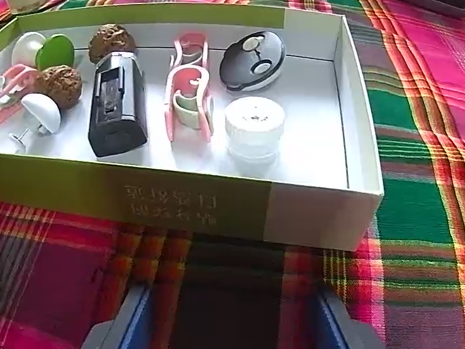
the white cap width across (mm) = 25
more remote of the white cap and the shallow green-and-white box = white cap
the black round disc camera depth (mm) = 191
